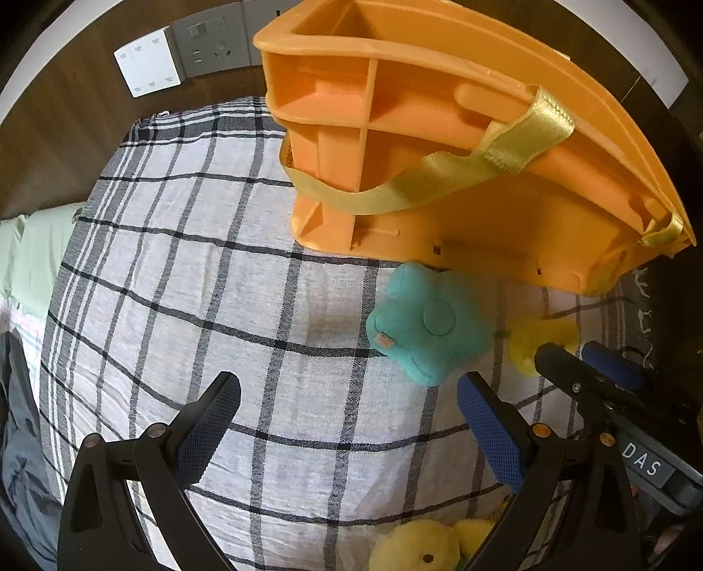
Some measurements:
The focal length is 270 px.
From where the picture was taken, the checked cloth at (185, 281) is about 0.177 meters away.
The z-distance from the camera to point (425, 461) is 0.159 meters.
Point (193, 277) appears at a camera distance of 0.178 meters.
